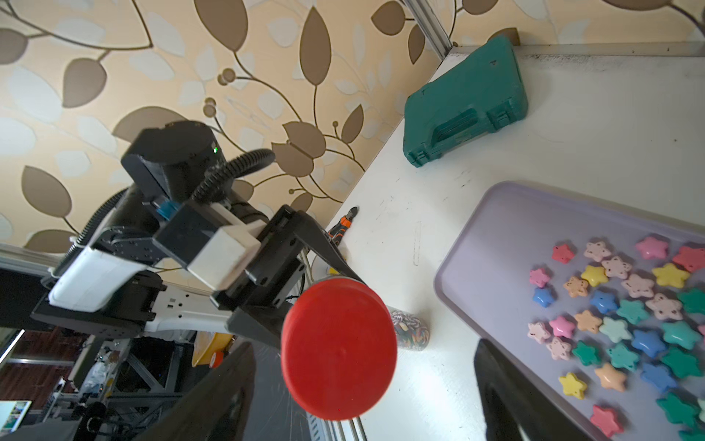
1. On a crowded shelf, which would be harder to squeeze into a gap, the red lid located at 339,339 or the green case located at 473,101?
the green case
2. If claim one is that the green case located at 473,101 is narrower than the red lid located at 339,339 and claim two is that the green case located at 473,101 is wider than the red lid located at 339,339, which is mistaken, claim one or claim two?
claim one
